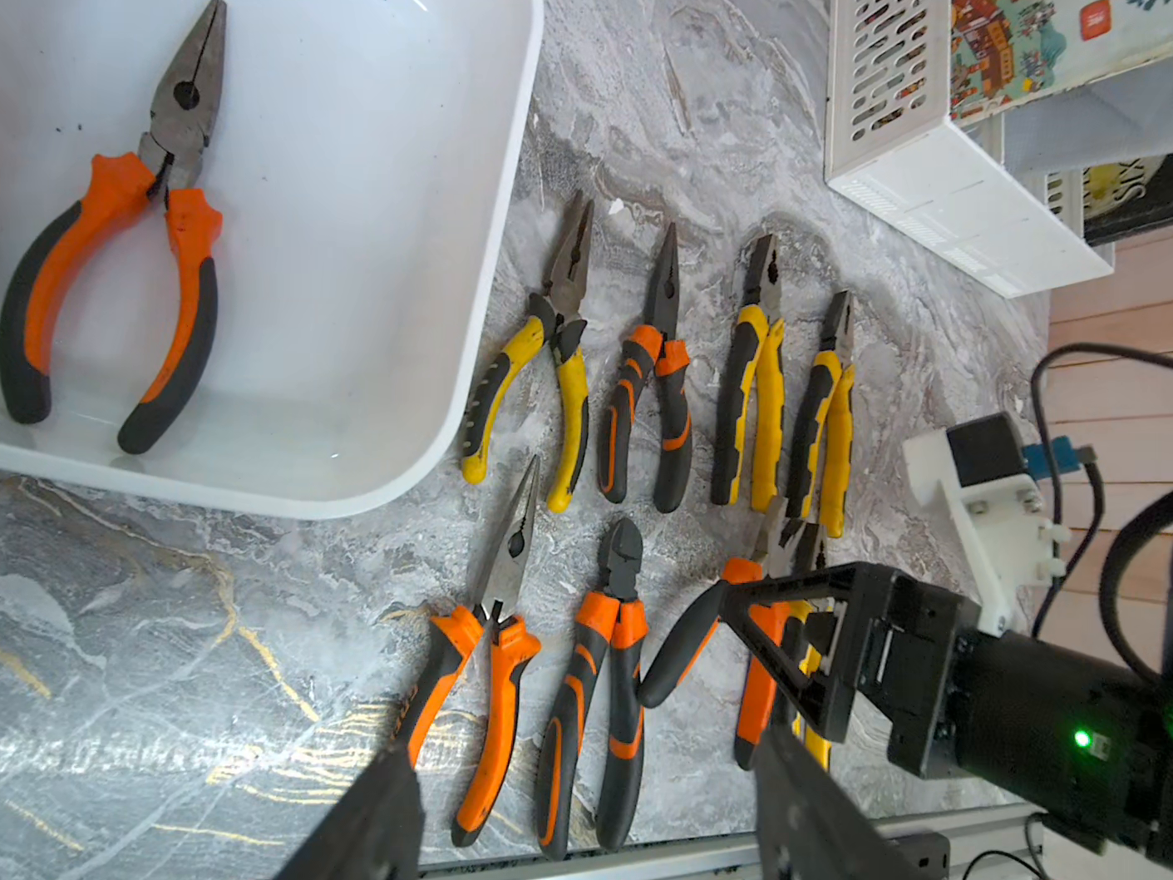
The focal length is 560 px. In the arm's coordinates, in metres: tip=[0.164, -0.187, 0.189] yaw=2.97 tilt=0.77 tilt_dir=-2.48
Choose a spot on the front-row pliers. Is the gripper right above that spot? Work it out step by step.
Front-row pliers: at (496, 688)
Where the gripper would land: (364, 590)
Gap right in the picture ≈ 0.057 m
Gap up in the picture ≈ -0.045 m
Picture right, in the arm's axes = (cos(yaw), sin(yaw)) = (cos(2.97), sin(2.97)) = (-0.985, 0.171)
Picture up, in the arm's axes = (-sin(yaw), cos(yaw)) = (-0.171, -0.985)
Move = gap right × picture right + gap up × picture up = 0.057 × (-0.985, 0.171) + (-0.045) × (-0.171, -0.985) = (-0.048, 0.054) m
New position = tip + move = (0.164, -0.187) + (-0.048, 0.054) = (0.116, -0.133) m
Length of the move = √((-0.048)² + 0.054²) = 0.072 m
Lined up (within 0.02 m)? 0.072 ≥ 0.02, so no
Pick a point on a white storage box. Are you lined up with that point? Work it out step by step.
White storage box: at (402, 214)
Where the gripper would land: (364, 590)
Gap right in the picture ≈ 0.011 m
Gap up in the picture ≈ 0.159 m
Picture right, in the arm's axes = (cos(yaw), sin(yaw)) = (cos(2.97), sin(2.97)) = (-0.985, 0.171)
Picture up, in the arm's axes = (-sin(yaw), cos(yaw)) = (-0.171, -0.985)
Move = gap right × picture right + gap up × picture up = 0.011 × (-0.985, 0.171) + 0.159 × (-0.171, -0.985) = (-0.038, -0.155) m
New position = tip + move = (0.164, -0.187) + (-0.038, -0.155) = (0.126, -0.342) m
Length of the move = √((-0.038)² + (-0.155)²) = 0.160 m
Lined up (within 0.02 m)? 0.160 ≥ 0.02, so no
